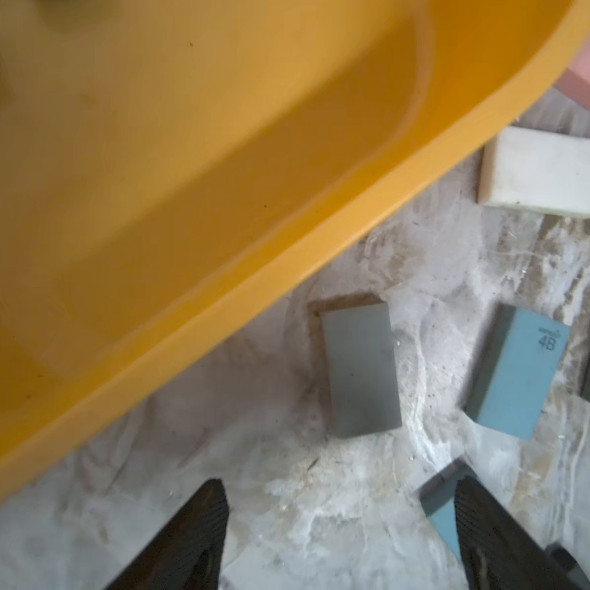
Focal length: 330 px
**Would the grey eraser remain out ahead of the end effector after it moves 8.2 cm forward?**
no

